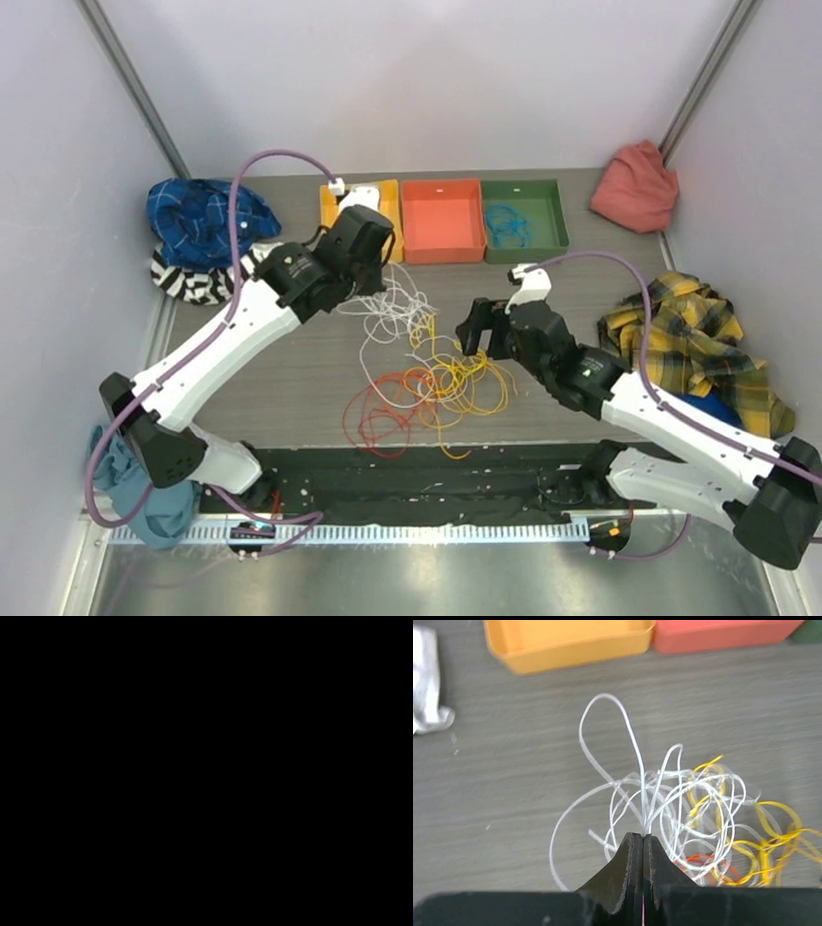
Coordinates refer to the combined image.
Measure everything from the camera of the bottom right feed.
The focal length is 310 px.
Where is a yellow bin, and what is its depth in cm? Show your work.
Position in the image: (569, 657)
Opposite edges: (487, 644), (650, 644)
Span in pixels = 650 - 487 = 163 px
Physical span ≈ 18.0 cm
Distance from the camera = focal length · physical span / span in pixels = 310 · 18.0 / 163 = 34.2 cm
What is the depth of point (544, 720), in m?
0.389
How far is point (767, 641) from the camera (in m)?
0.393
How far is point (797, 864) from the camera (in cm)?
41.7
